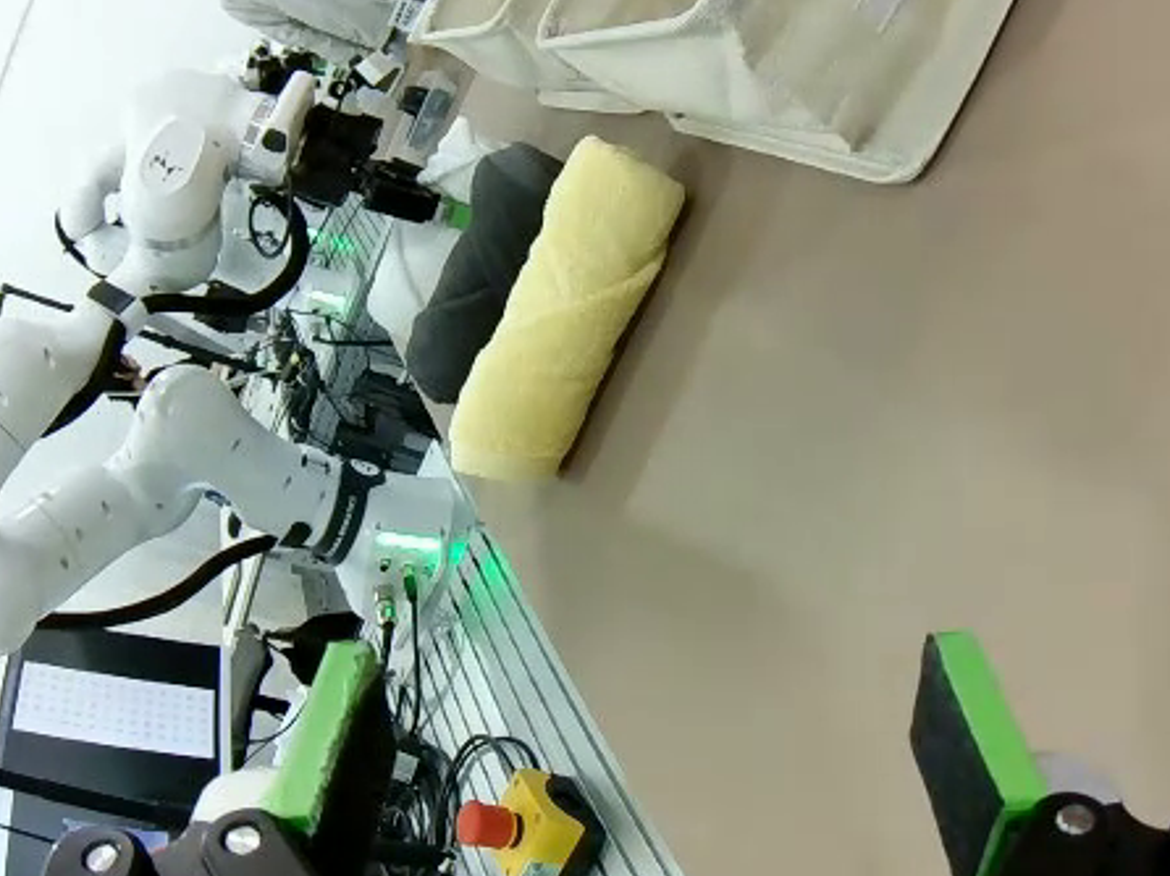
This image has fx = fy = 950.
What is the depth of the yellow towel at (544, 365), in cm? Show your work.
True size ≈ 21.3 cm
Endpoints: (494, 478), (637, 160)
Size in the image = √((637 − 494)² + (478 − 160)²) = 349 px
Depth = focal length × true size ÷ size in the image = 950 × 21.3 ÷ 349 = 58.0 cm
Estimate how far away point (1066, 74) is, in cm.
35.7
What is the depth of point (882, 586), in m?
0.364
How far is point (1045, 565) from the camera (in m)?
0.306
